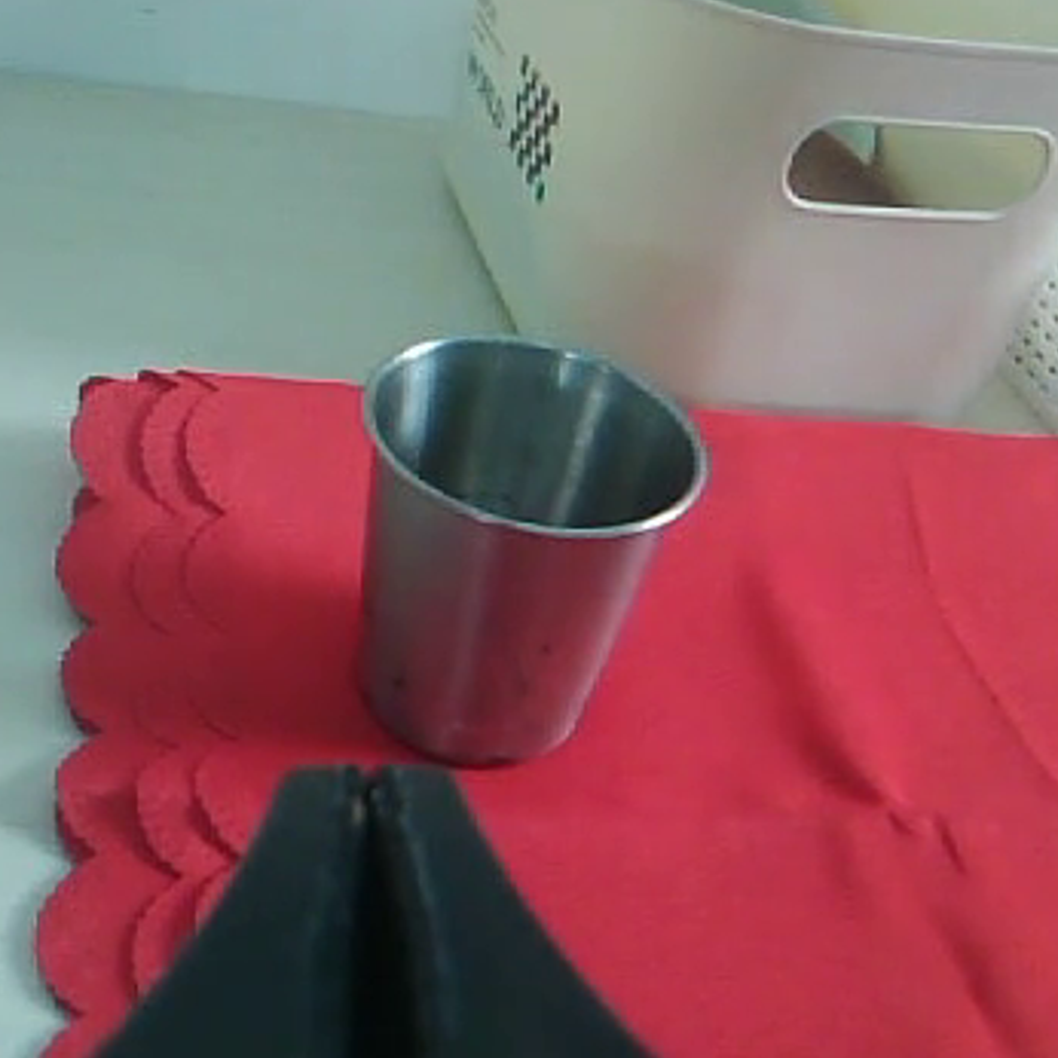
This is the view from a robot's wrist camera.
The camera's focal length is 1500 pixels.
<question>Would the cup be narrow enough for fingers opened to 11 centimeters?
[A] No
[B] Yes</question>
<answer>B</answer>
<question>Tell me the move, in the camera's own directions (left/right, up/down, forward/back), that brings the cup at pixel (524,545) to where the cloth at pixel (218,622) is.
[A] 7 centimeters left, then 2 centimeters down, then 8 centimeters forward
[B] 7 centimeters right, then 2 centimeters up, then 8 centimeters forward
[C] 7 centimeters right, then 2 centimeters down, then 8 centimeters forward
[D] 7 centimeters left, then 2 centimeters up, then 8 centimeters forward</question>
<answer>A</answer>
